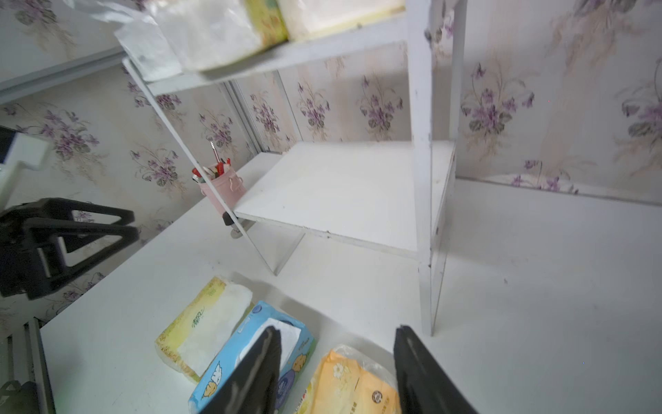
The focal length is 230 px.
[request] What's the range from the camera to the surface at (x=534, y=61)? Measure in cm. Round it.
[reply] 38 cm
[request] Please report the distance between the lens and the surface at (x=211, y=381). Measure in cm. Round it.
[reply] 30 cm
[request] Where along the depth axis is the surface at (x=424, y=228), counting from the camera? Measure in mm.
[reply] 190 mm
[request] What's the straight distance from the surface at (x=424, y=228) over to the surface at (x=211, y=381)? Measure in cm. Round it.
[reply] 32 cm
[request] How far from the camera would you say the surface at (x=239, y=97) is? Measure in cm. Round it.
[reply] 82 cm
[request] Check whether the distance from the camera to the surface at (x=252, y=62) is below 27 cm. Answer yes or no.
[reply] yes
